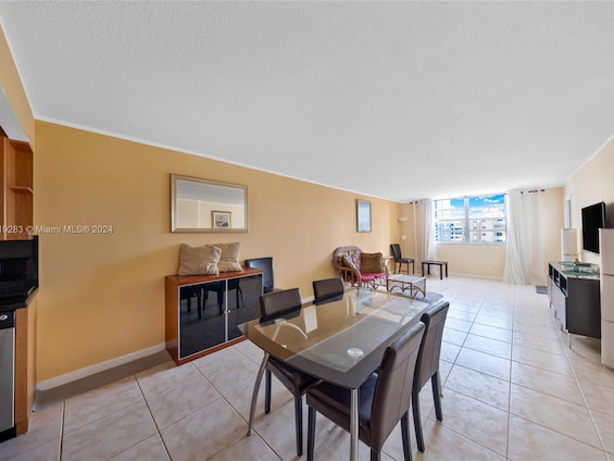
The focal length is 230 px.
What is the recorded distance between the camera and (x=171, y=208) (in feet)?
9.10

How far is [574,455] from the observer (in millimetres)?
1251

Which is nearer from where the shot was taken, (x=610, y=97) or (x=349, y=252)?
(x=610, y=97)

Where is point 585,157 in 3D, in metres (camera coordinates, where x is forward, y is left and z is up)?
(2.93, -3.80, 1.00)

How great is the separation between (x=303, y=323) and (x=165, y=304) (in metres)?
1.76

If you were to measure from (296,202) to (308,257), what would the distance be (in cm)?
102

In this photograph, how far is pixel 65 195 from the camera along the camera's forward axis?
225cm

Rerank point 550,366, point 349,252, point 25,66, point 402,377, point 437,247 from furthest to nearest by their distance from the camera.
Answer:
point 437,247
point 349,252
point 550,366
point 25,66
point 402,377

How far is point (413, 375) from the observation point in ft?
4.19

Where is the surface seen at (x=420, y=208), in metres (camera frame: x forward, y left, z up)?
(6.58, -3.33, 0.65)

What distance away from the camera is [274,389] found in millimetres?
2002

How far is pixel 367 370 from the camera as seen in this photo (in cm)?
118

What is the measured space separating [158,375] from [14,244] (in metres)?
1.57

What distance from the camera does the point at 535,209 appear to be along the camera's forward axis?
16.2 feet

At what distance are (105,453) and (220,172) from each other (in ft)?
8.93

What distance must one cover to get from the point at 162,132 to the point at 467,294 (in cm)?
556

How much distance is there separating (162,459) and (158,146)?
2752mm

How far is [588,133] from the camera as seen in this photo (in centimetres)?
224

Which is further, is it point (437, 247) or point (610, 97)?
point (437, 247)

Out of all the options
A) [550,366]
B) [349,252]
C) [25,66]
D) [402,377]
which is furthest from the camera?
[349,252]

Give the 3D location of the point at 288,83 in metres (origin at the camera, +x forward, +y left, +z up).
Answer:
(1.60, 0.11, 1.00)

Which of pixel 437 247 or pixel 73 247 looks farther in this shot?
pixel 437 247

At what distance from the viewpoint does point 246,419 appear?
170 cm
